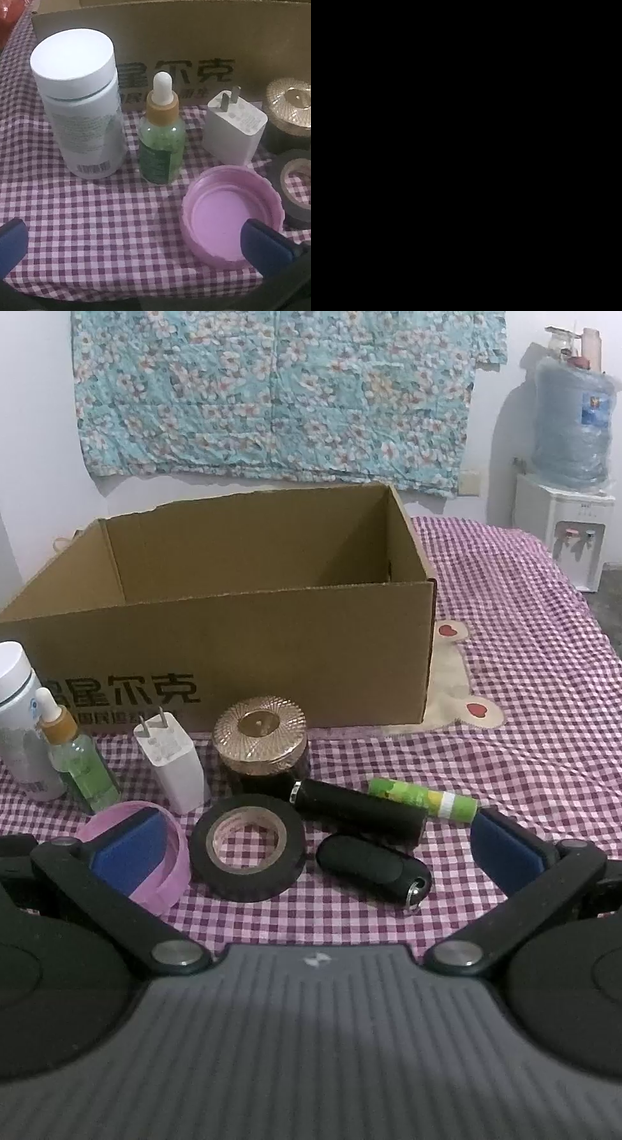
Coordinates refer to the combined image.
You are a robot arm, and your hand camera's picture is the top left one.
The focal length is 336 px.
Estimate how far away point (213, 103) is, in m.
0.26
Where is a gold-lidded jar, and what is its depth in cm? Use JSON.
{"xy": [293, 120], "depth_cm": 25.2}
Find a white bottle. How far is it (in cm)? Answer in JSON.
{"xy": [83, 108], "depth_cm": 21.2}
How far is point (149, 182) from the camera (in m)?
0.28
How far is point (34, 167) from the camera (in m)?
0.29
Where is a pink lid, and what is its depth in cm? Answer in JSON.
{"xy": [229, 215], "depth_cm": 24.9}
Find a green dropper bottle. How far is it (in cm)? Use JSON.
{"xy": [161, 135], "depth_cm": 22.9}
